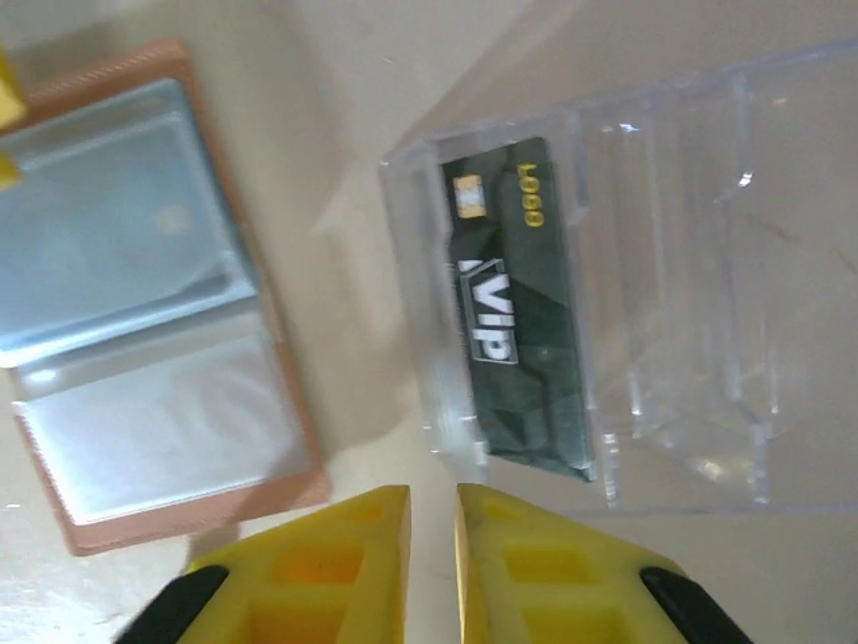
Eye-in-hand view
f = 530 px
The black card sits on which side of the fingers, left or right?

Right.

